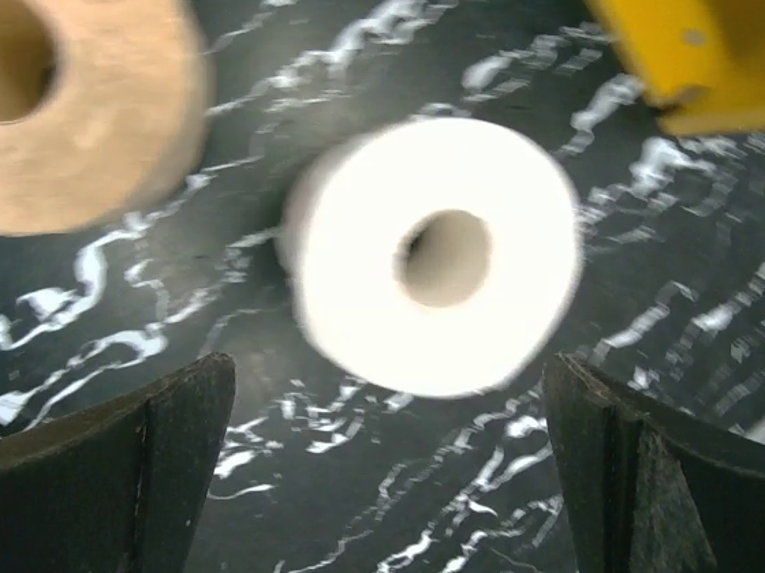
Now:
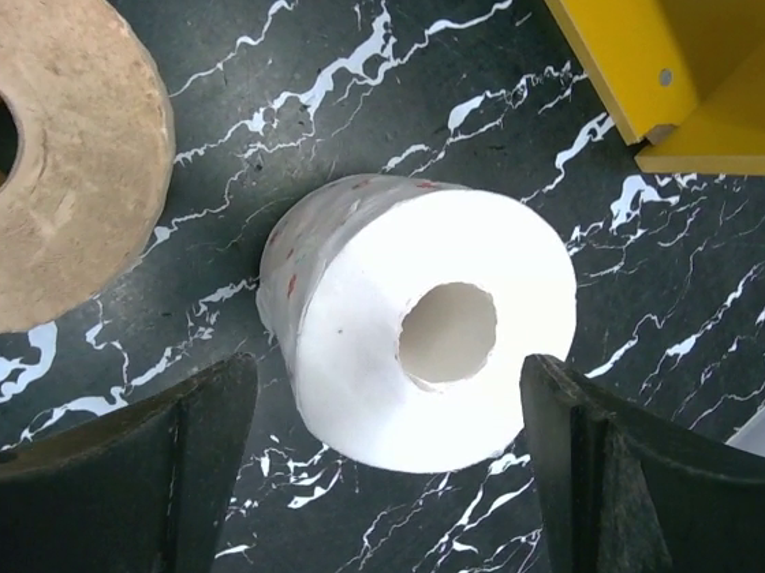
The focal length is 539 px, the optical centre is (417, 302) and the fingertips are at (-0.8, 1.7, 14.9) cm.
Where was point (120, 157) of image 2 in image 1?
[143, 79]
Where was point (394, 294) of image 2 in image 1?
[392, 214]
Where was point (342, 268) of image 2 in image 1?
[341, 187]
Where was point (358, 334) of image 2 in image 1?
[358, 249]
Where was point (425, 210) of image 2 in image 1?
[425, 135]
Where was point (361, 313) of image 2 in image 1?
[360, 229]
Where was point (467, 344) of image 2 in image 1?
[466, 272]
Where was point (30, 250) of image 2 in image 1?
[64, 160]
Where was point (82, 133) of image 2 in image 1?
[112, 55]
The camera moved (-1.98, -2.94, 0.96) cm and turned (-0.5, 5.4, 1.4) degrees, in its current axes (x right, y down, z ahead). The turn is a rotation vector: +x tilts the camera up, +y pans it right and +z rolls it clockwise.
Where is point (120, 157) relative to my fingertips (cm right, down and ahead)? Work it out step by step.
Same point in image 1: (143, 79)
Lens distortion: small
Corrected for the turn = (143, 79) rotated by (0.5, -5.4, -1.4) degrees = (69, 69)
Shift in y = 69 - 157 = -88 px
Pixels from centre = 69 - 302 = -233 px
Depth = (focal length · move down - pixels from centre · move ahead) / shift = (539 · (-2.94) - (-233) · 0.96) / (-88) = (-1584.66 - (-223.68)) / (-88) = -1360.98 / (-88) = 15.5 cm
Right of the camera = (x - centre x) · depth / focal length = (120 - 417) · 15.5 / 539 = -8.5 cm
Down from the camera = (y - centre y) · depth / focal length = (157 - 302) · 15.5 / 539 = -4.2 cm
Offset = (right, down, depth) - fingertips = (-8.5, -4.2, 15.5) - (-0.8, 1.7, 14.9) = (-7.7, -5.9, 0.6) cm
Between the fingers? no
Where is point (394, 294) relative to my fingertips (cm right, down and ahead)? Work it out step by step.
Same point in image 1: (392, 214)
Lens distortion: small
Corrected for the turn = (392, 214) rotated by (0.5, -5.4, -1.4) degrees = (338, 210)
Shift in y = 210 - 294 = -84 px
Pixels from centre = 210 - 302 = -92 px
Depth = (focal length · move down - pixels from centre · move ahead) / shift = (539 · (-2.94) - (-92) · 0.96) / (-84) = (-1584.66 - (-88.32)) / (-84) = -1496.34 / (-84) = 17.8 cm
Right of the camera = (x - centre x) · depth / focal length = (394 - 417) · 17.8 / 539 = -0.8 cm
Down from the camera = (y - centre y) · depth / focal length = (294 - 302) · 17.8 / 539 = -0.3 cm
Offset = (right, down, depth) - fingertips = (-0.8, -0.3, 17.8) - (-0.8, 1.7, 14.9) = (0.0, -2.0, 2.9) cm
Between the fingers? no
